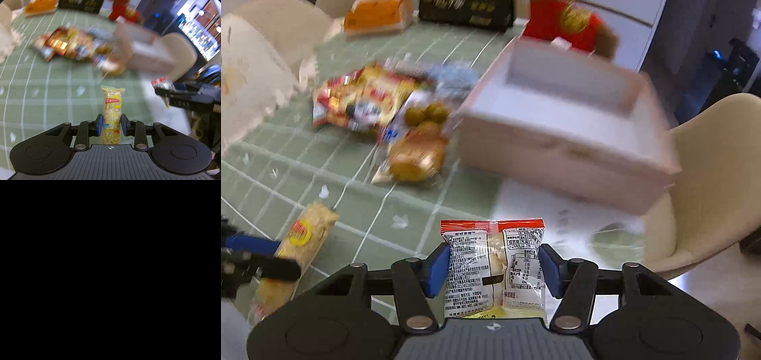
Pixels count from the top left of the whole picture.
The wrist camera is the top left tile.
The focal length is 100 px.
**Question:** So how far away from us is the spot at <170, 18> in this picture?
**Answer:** It's roughly 1471 mm from the lens.

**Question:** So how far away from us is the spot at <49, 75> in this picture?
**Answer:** It's roughly 200 mm from the lens.

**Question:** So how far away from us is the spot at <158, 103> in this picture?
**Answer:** It's roughly 279 mm from the lens.

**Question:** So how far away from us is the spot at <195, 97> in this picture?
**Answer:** It's roughly 131 mm from the lens.

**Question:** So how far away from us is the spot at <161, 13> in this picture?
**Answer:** It's roughly 1563 mm from the lens.

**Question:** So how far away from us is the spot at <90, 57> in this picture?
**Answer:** It's roughly 248 mm from the lens.

